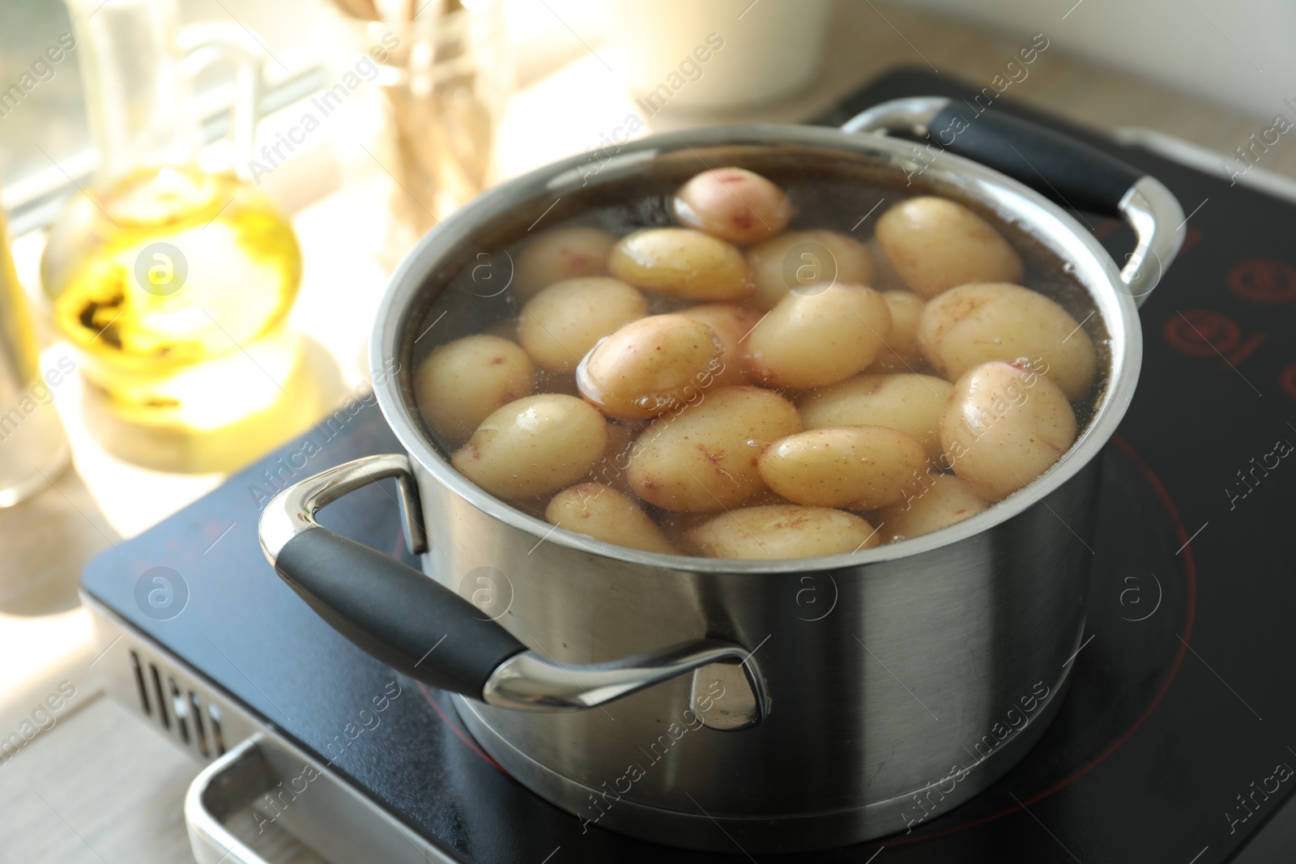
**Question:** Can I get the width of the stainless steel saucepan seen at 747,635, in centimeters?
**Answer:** 20.9 centimeters

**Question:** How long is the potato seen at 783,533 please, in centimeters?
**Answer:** 5.3 centimeters

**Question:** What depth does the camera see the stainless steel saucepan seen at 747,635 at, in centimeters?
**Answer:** 51.0 centimeters

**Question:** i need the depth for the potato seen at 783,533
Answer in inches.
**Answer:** 20.8 inches

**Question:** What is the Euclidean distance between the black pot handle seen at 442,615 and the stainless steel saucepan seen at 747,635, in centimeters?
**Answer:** 8.0 centimeters

